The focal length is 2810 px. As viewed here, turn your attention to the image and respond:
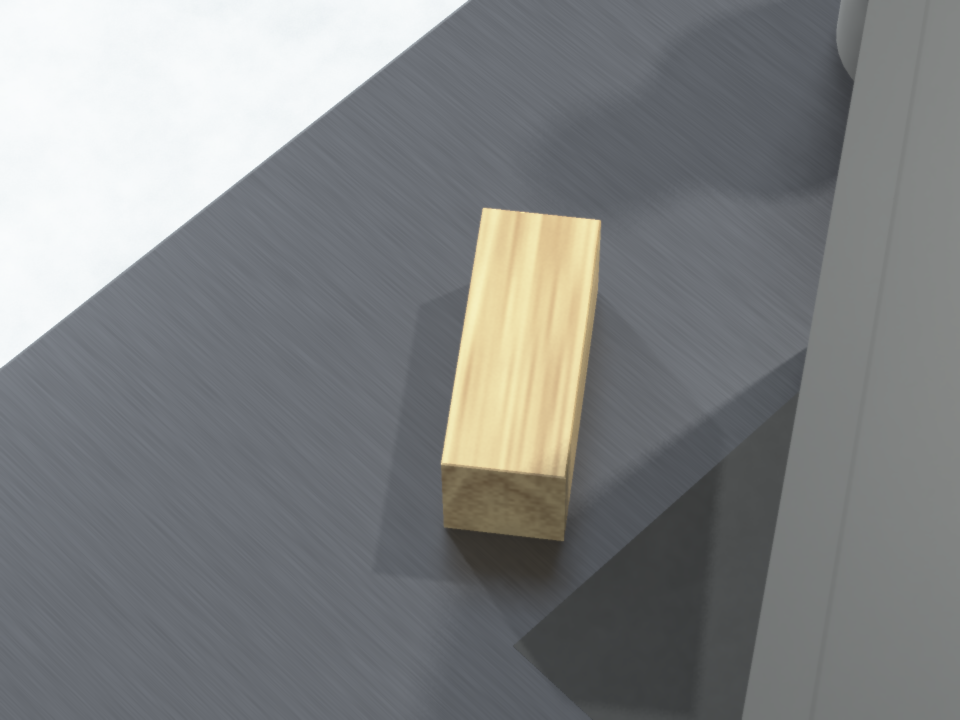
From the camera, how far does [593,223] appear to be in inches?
31.58

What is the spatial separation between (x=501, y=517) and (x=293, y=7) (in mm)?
957

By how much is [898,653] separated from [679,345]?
0.931 feet

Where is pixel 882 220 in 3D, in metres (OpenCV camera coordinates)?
(0.086, -0.030, 0.600)

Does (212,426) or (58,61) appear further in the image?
(58,61)

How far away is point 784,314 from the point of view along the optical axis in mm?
829

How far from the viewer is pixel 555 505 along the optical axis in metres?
0.773

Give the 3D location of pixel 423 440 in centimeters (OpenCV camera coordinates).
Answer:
(-1.6, 2.3, 80.8)

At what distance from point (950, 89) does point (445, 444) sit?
0.664 ft

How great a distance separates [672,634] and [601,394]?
7.9cm

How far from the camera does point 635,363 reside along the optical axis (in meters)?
0.821

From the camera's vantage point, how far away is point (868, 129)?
0.613 metres

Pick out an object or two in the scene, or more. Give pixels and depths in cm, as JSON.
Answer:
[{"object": "block", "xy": [521, 375], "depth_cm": 77.6}]

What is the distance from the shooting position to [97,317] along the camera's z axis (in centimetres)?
83.1

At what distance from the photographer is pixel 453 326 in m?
0.828

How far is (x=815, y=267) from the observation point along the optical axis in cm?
83.8

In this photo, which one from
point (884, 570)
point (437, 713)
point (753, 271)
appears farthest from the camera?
point (753, 271)
